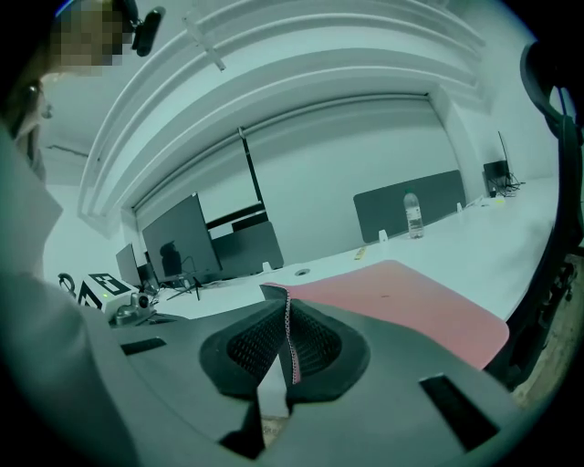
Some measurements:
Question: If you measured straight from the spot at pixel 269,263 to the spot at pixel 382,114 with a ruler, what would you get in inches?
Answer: 53.3 inches.

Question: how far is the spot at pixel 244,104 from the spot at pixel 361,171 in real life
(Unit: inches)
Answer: 36.5 inches.

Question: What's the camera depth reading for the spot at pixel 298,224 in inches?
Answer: 36.7 inches.

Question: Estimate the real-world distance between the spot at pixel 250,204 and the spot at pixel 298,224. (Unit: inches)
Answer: 15.0 inches.

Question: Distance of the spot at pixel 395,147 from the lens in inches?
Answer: 30.6 inches.

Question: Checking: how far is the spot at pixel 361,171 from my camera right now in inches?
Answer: 33.0 inches.

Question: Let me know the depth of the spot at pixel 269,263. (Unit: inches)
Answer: 27.0 inches.

